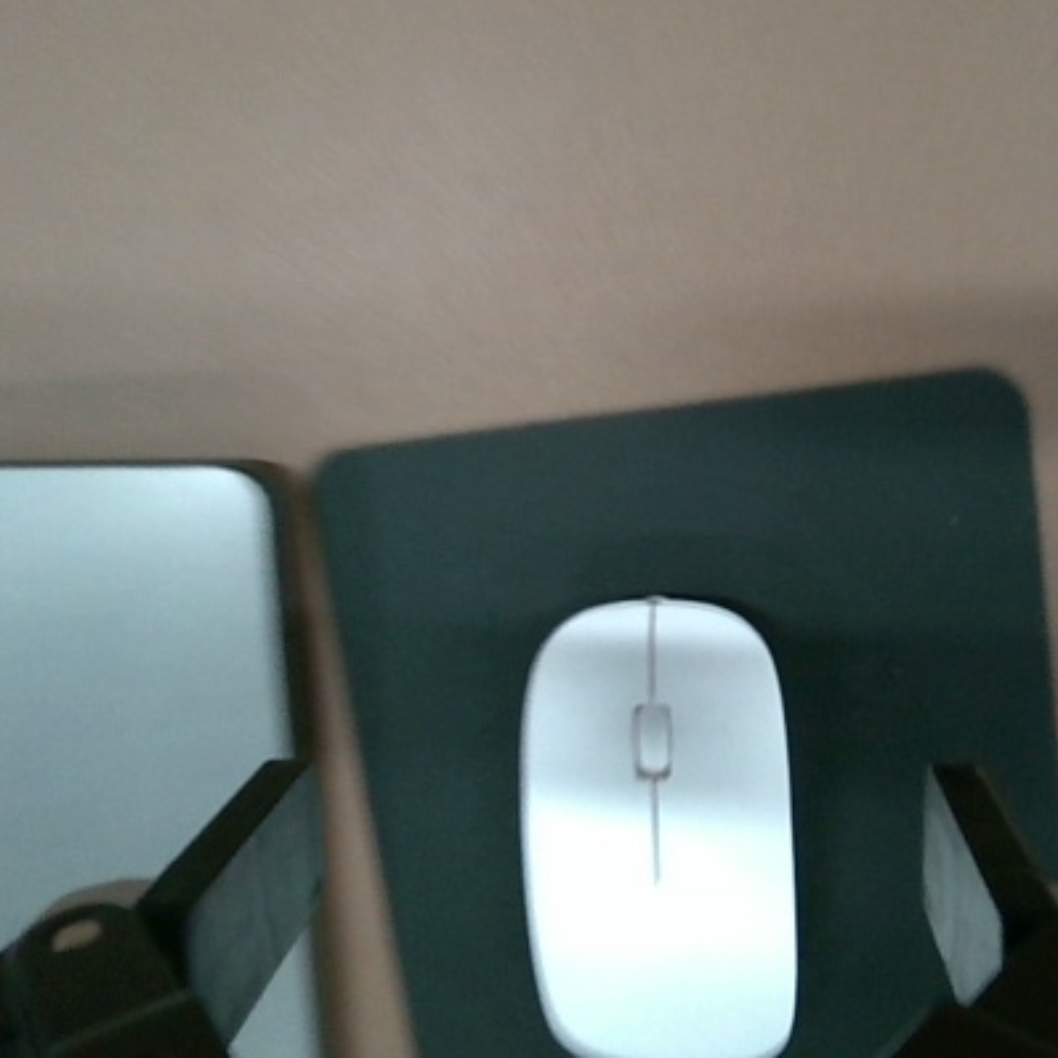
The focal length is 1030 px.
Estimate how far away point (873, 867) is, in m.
0.237
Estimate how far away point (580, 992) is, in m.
0.223
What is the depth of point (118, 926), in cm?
10.7
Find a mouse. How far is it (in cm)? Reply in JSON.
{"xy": [652, 737], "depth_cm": 21.5}
